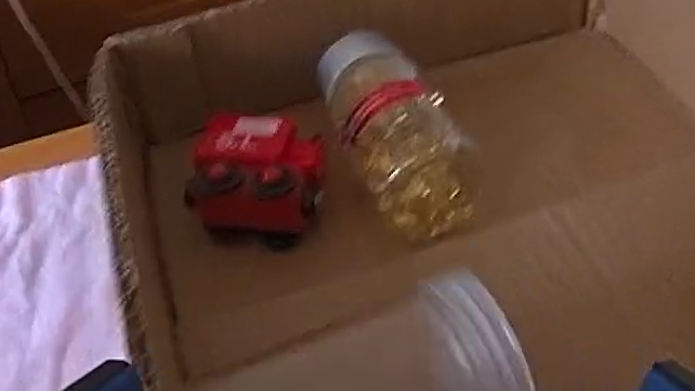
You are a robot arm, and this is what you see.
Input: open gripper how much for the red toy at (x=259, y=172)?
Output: Roughly 5.1 cm.
